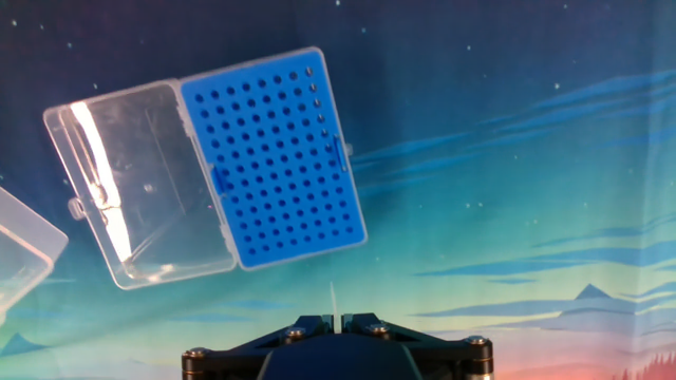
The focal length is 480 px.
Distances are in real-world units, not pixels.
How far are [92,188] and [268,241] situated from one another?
0.123 m

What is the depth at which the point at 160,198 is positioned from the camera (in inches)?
12.48

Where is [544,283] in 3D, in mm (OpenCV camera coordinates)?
(150, 64, 355)

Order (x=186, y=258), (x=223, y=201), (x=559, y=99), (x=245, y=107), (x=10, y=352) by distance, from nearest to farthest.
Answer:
(x=245, y=107), (x=223, y=201), (x=559, y=99), (x=186, y=258), (x=10, y=352)

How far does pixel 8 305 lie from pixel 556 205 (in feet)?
1.231

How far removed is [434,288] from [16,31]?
319 millimetres

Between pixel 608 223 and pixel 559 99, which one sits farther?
pixel 608 223

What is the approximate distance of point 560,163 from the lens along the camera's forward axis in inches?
12.74

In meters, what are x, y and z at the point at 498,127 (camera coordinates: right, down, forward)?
(0.102, -0.046, 0.314)

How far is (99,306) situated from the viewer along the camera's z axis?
346 mm

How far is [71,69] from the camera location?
291 mm

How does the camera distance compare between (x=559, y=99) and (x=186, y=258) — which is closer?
(x=559, y=99)

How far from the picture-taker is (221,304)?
350 mm

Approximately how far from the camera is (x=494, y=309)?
361 mm

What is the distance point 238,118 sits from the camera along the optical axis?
0.272 meters

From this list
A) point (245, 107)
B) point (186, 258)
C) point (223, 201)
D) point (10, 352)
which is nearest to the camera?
point (245, 107)

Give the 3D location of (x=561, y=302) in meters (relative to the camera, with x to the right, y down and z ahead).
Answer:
(0.165, 0.080, 0.361)

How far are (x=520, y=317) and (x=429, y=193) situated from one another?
0.125 m

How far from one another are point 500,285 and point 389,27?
0.200m

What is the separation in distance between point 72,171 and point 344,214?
179 millimetres

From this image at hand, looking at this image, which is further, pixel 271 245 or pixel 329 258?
pixel 329 258

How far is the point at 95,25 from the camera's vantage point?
28.4cm

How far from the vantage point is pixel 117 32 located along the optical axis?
0.286 m
